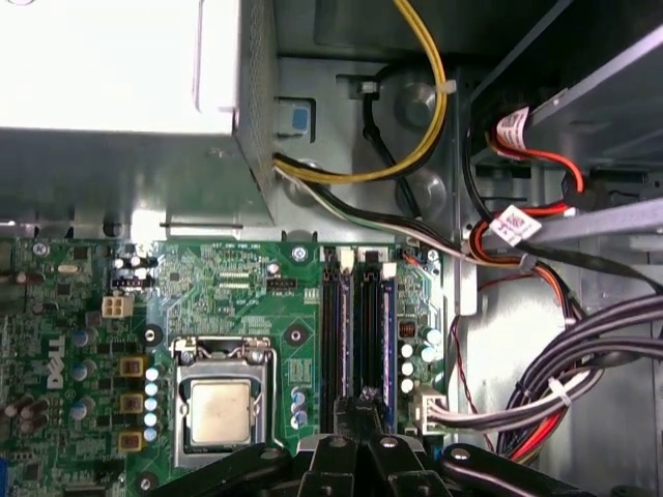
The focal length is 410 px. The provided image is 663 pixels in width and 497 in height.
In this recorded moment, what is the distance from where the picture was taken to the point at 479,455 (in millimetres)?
103

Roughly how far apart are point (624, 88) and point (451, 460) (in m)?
0.133

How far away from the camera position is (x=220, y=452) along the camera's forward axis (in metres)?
0.206

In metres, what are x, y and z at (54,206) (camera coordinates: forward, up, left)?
(0.164, 0.019, 0.111)

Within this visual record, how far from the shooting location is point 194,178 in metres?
0.115

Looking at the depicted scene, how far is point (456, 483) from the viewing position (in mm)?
99

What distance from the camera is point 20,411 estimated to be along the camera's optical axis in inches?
7.89

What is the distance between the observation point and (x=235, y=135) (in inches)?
3.17

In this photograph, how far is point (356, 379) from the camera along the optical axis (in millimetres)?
211

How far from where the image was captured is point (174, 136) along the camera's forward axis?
80mm

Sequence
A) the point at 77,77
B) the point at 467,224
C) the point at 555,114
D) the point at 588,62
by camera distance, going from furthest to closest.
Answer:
the point at 467,224 > the point at 555,114 > the point at 588,62 > the point at 77,77

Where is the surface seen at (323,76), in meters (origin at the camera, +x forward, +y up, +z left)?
(0.238, 0.103, 0.004)

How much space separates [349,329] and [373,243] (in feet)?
0.160

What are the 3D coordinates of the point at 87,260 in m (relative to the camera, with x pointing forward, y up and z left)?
(0.210, -0.003, 0.125)

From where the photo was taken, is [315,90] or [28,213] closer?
[28,213]

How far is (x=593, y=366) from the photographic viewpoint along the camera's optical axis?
0.551ft

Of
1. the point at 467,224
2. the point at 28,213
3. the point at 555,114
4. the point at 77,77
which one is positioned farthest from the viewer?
the point at 467,224

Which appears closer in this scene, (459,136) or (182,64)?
(182,64)

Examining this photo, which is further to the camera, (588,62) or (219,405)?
(219,405)

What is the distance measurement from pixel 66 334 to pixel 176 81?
7.17 inches

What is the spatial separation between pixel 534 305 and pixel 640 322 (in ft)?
0.285

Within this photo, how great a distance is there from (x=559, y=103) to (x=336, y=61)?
0.131 m

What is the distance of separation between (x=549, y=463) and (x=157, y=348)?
0.236 m
